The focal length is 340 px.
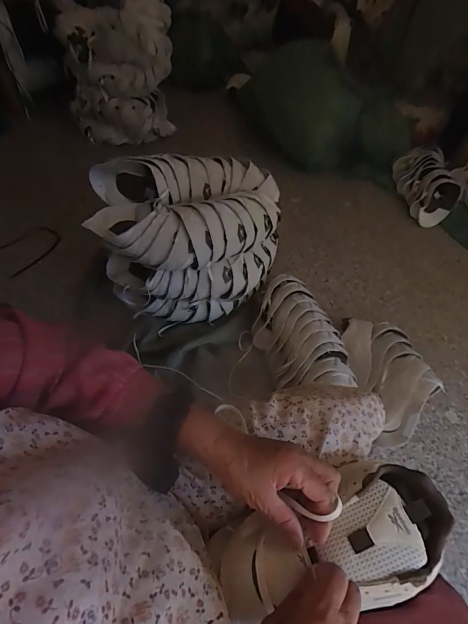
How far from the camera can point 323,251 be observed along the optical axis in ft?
4.244

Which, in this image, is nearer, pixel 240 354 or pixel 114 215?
pixel 114 215

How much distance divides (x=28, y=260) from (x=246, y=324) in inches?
33.23

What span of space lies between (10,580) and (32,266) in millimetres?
1235

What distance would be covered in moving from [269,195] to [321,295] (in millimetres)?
394

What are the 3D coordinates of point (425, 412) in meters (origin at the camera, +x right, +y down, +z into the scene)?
(0.504, 0.265, 0.905)

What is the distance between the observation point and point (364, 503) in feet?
1.104

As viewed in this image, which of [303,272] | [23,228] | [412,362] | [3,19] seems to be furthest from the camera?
[3,19]

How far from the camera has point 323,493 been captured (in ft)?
1.051

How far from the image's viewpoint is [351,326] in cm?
94.2

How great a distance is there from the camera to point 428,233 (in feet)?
4.695

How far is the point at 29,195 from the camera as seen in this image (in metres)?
1.470

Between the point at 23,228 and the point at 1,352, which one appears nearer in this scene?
the point at 1,352

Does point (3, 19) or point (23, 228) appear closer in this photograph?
point (23, 228)

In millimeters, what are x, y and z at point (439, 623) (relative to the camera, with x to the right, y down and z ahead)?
(189, 287, 317)

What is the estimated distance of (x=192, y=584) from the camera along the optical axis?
0.271 m

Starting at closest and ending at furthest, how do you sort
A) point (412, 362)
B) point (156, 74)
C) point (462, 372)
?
point (412, 362) → point (462, 372) → point (156, 74)

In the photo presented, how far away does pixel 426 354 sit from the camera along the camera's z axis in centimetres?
102.5

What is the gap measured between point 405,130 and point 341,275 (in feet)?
2.857

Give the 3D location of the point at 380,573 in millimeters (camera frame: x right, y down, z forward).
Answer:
(131, 233, 307)

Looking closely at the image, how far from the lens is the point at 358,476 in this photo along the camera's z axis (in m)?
0.354

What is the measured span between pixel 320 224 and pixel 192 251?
773 millimetres

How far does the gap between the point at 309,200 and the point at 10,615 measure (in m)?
1.571
